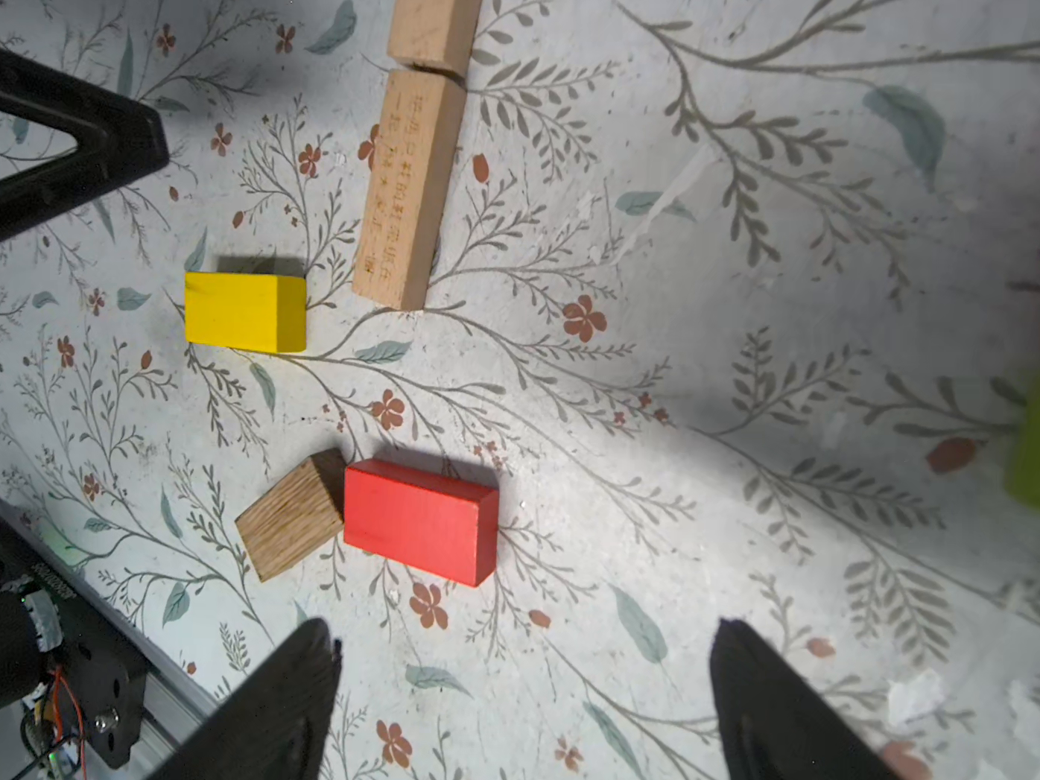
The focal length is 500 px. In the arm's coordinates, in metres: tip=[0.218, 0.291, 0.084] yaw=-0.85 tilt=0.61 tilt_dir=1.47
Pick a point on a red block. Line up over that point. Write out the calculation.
Red block: at (419, 516)
Going straight down, the gripper lands at: (630, 522)
Offset right in the image: about -0.071 m
Offset up in the image: about -0.004 m
Image right, in the arm's axes = (cos(yaw), sin(yaw)) = (cos(-0.85), sin(-0.85)) = (0.660, -0.751)
Image up, in the arm's axes = (-sin(yaw), cos(yaw)) = (0.751, 0.660)
Move = offset right * image right + offset up * image up = -0.071 * (0.660, -0.751) + (-0.004) * (0.751, 0.660) = (-0.050, 0.051) m
Target = tip + move = (0.218, 0.291) + (-0.050, 0.051) = (0.168, 0.342) m
Distance to move = sqrt((-0.050)^2 + 0.051^2) = 0.071 m
Lined up already (within 0.02 m)? 0.071 >= 0.02, so no
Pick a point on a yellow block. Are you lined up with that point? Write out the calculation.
Yellow block: at (245, 311)
Going straight down, the gripper lands at: (630, 522)
Offset right in the image: about -0.159 m
Offset up in the image: about 0.066 m
Image right, in the arm's axes = (cos(yaw), sin(yaw)) = (cos(-0.85), sin(-0.85)) = (0.660, -0.751)
Image up, in the arm's axes = (-sin(yaw), cos(yaw)) = (0.751, 0.660)
Move = offset right * image right + offset up * image up = -0.159 * (0.660, -0.751) + 0.066 * (0.751, 0.660) = (-0.055, 0.163) m
Target = tip + move = (0.218, 0.291) + (-0.055, 0.163) = (0.163, 0.454) m
Distance to move = sqrt((-0.055)^2 + 0.163^2) = 0.172 m
Lined up (within 0.02 m)? 0.172 >= 0.02, so no
